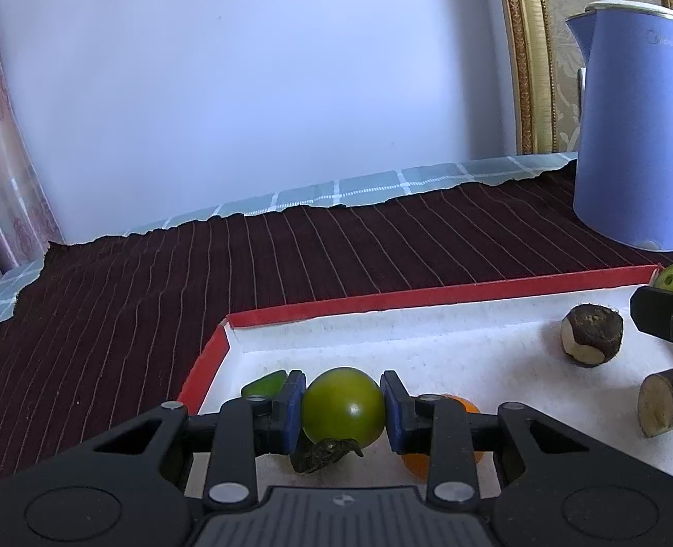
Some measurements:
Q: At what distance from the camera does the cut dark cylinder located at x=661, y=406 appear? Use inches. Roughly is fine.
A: 5 in
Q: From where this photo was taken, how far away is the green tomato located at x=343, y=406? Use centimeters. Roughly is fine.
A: 12 cm
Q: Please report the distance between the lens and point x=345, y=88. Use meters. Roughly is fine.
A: 0.69 m
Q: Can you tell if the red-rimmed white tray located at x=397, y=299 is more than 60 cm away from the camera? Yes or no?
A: No
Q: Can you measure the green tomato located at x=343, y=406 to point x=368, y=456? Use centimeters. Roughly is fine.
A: 8 cm
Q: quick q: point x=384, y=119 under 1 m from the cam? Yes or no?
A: Yes
